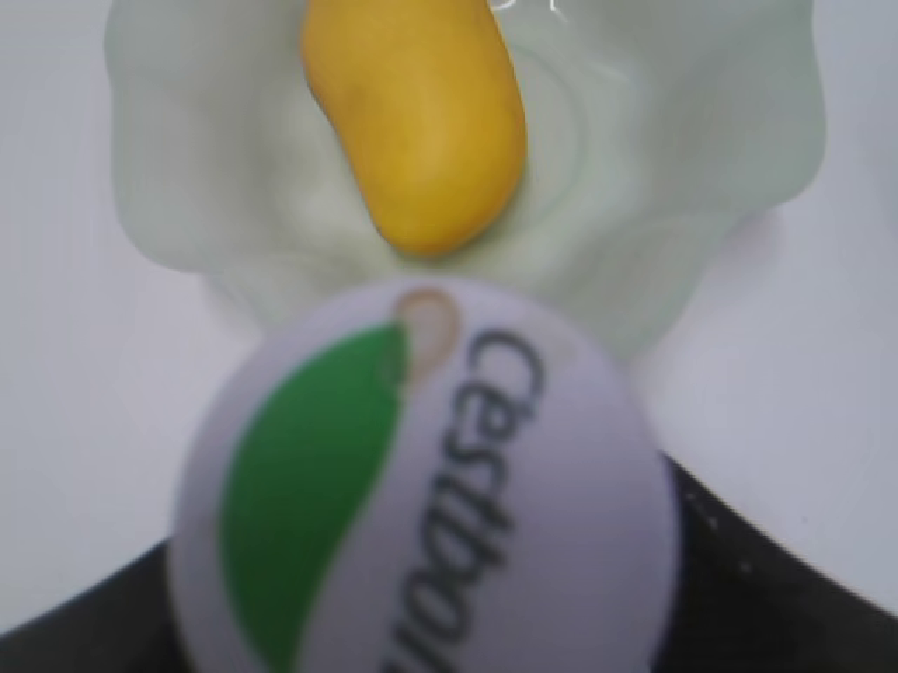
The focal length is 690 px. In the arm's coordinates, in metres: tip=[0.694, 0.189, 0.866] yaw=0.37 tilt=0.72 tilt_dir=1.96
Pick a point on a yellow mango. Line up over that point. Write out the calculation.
Yellow mango: pixel (413, 83)
Going straight down, the gripper lands at: (461, 522)
Error right in the image ≈ -0.014 m
Error up in the image ≈ 0.111 m
Image right, in the arm's axes = (cos(yaw), sin(yaw)) = (cos(0.37), sin(0.37)) = (0.932, 0.362)
Image up, in the arm's axes = (-sin(yaw), cos(yaw)) = (-0.362, 0.932)
Move = error right · image right + error up · image up = -0.014 · (0.932, 0.362) + 0.111 · (-0.362, 0.932) = (-0.053, 0.098) m
Goal = tip + move = (0.694, 0.189) + (-0.053, 0.098) = (0.641, 0.287) m
Distance to move = √((-0.053)² + 0.098²) = 0.111 m
Already lined up (within 0.02 m)? 0.111 ≥ 0.02, so no
